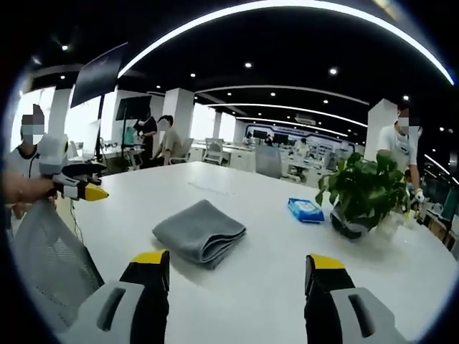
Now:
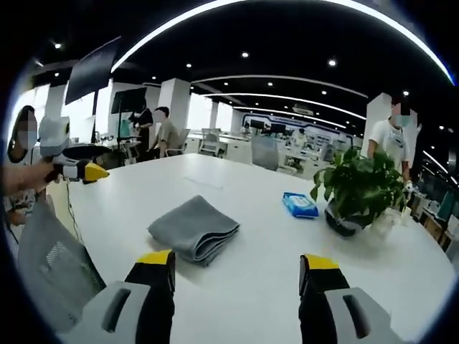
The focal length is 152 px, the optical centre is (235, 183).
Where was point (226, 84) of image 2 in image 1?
[229, 94]
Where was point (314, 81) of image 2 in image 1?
[316, 90]
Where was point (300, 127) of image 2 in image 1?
[302, 136]
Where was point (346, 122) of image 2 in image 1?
[348, 130]
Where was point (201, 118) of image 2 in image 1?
[204, 128]
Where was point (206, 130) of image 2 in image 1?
[210, 139]
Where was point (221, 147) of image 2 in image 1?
[225, 157]
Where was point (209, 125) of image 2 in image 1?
[212, 135]
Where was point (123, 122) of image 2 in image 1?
[128, 130]
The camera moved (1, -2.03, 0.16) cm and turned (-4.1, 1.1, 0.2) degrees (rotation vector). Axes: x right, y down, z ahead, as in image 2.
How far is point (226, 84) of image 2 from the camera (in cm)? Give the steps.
Match in image 1: (229, 94)
Lens distortion: too large to triangulate
Depth ~ 438.4 cm
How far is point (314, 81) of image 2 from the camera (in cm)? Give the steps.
Match in image 1: (316, 90)
Lens distortion: too large to triangulate
Depth ~ 290.3 cm
